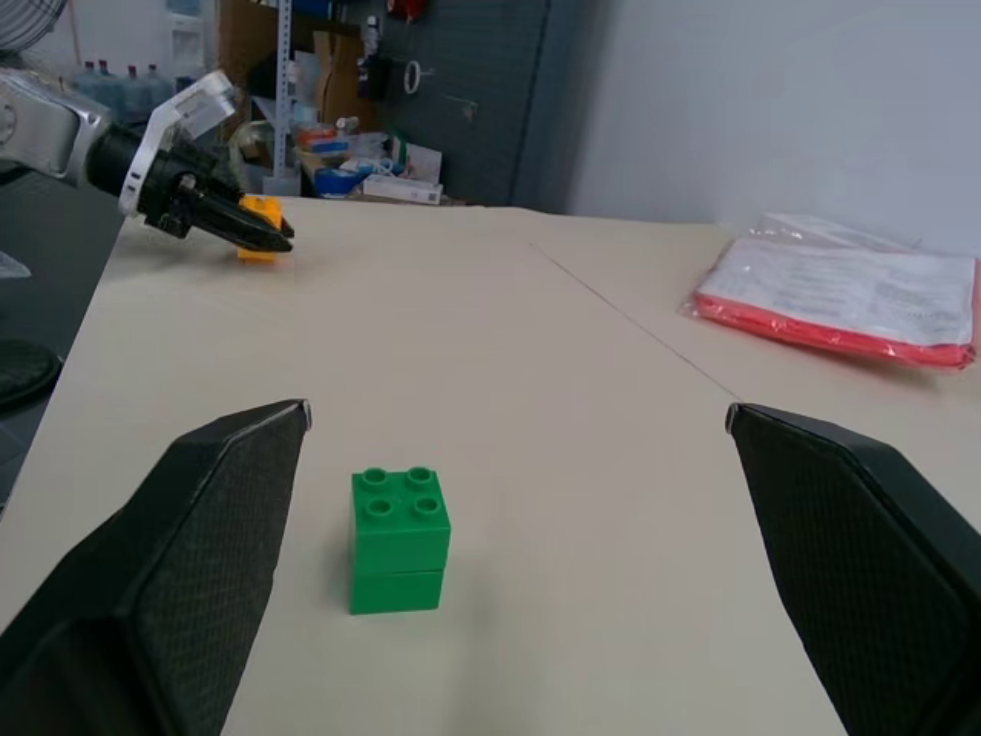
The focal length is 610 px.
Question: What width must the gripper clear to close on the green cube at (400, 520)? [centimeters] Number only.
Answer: 3.2

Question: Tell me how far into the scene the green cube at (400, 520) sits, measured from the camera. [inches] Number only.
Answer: 7.9

